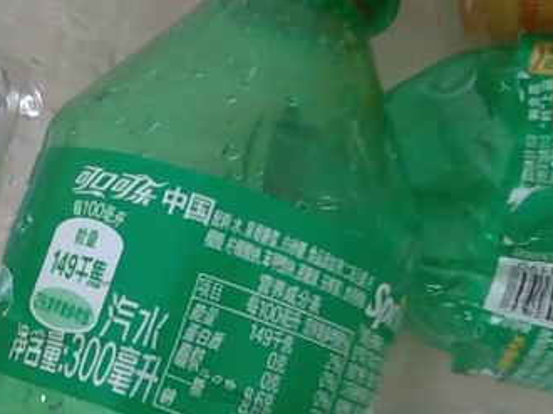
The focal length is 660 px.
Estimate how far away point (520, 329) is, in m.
0.11
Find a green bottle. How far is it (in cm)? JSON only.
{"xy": [190, 320], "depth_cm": 8.1}
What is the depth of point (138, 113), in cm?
9.1
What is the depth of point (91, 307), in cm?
8.2
